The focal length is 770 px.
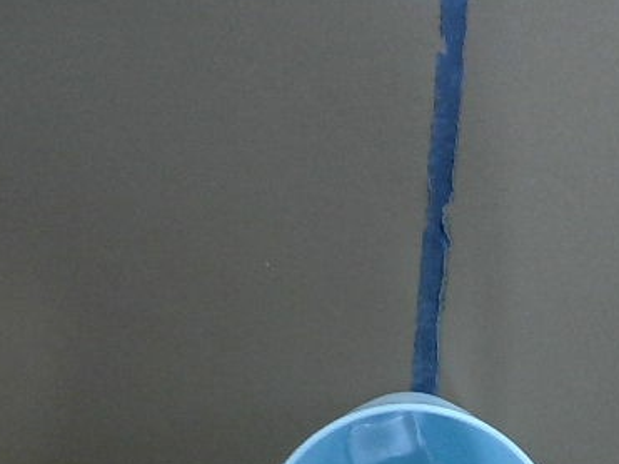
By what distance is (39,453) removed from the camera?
0.925ft

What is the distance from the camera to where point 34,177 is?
286mm

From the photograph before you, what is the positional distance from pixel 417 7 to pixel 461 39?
0.019 meters

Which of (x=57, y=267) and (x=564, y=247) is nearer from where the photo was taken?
(x=564, y=247)

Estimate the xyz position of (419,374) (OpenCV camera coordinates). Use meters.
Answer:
(0.038, 0.050, 0.267)

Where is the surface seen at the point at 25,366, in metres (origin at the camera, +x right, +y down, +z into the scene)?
(-0.100, 0.048, 0.284)

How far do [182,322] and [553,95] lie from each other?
15.3 cm

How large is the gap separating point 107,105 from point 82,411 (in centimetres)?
10.9

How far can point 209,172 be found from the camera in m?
0.279

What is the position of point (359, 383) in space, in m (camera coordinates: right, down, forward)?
(0.018, 0.053, 0.269)

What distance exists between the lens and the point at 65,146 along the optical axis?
285 millimetres

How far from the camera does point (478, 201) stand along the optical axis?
26.7 centimetres

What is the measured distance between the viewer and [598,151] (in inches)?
10.32

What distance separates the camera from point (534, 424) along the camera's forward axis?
0.261 meters

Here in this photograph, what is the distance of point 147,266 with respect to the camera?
11.03 inches

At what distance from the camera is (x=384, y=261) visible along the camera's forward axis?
0.270m

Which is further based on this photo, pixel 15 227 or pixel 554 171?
pixel 15 227

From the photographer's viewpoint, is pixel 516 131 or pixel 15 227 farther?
pixel 15 227

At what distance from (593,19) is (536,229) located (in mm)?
77

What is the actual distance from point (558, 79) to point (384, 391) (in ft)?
0.411
